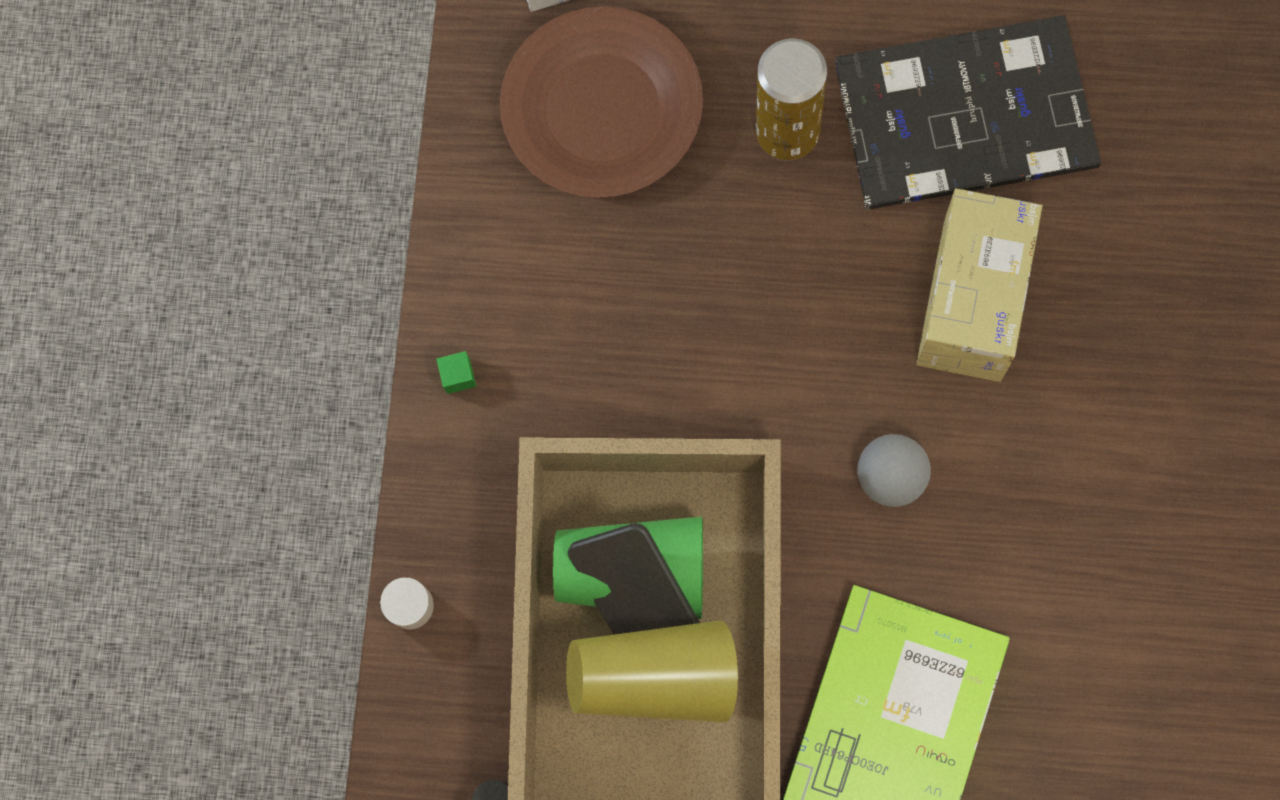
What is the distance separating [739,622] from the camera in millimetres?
1505

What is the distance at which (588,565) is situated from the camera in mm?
1447

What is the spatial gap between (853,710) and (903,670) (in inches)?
1.93

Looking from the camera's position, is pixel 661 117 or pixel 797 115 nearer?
pixel 797 115

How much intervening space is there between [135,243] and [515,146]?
3.527ft

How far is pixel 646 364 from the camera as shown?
1.56m

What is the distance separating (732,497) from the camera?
1528mm

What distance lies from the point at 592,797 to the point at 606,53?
61.5 cm

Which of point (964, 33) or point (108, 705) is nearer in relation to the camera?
point (964, 33)

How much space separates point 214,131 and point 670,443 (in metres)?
1.28

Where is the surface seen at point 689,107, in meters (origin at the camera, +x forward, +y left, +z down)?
(1.592, -0.041, -0.243)

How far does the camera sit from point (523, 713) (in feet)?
4.68

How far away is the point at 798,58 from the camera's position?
1471mm

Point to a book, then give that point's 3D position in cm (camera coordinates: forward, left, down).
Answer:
(966,112), at (158.4, -27.0, -23.8)

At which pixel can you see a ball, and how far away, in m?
(894,470), 1.473 m

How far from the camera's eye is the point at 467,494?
1543 mm

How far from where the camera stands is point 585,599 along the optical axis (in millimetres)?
1463

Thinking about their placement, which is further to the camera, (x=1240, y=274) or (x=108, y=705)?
(x=108, y=705)

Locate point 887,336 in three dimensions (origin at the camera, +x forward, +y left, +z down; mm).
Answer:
(1556, -201, -52)
